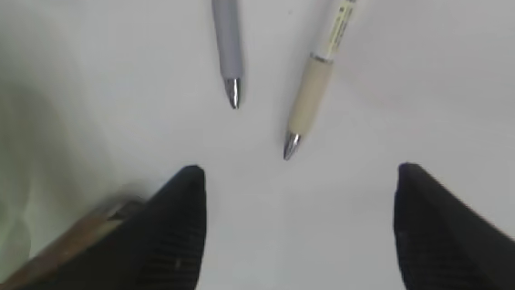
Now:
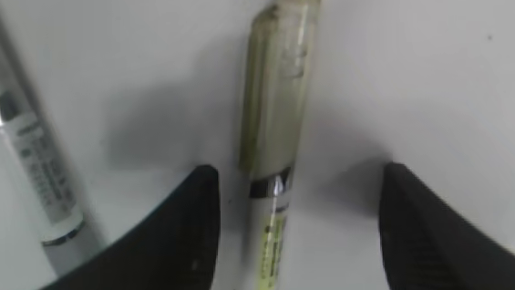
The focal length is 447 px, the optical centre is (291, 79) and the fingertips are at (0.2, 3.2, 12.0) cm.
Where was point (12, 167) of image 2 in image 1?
out of view
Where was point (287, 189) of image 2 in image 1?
out of view
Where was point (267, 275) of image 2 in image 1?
[333, 41]
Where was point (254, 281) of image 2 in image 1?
[325, 42]
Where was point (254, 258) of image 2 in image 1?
[328, 27]
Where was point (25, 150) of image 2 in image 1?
out of view
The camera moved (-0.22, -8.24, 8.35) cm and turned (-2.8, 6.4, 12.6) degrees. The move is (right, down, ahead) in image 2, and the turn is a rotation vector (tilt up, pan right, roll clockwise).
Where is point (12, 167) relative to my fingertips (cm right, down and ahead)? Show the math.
In image 1: out of view, so can't triangulate
Depth ~ 11.6 cm
Right of the camera ~ -7.1 cm
Down from the camera ~ 2.2 cm
Offset = (right, down, depth) - fingertips = (-7.1, 2.2, 11.6) - (0.2, 3.2, 12.0) = (-7.3, -1.0, -0.4) cm
If I closed now, would that point be between the fingertips? no
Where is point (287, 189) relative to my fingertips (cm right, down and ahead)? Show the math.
In image 1: out of view, so can't triangulate
Depth ~ 11.6 cm
Right of the camera = (x - centre x) * depth / focal length = (287 - 291) * 11.6 / 447 = -0.1 cm
Down from the camera = (y - centre y) * depth / focal length = (189 - 79) * 11.6 / 447 = 2.9 cm
Offset = (right, down, depth) - fingertips = (-0.1, 2.9, 11.6) - (0.2, 3.2, 12.0) = (-0.3, -0.3, -0.4) cm
If I closed now, would that point be between the fingertips? yes
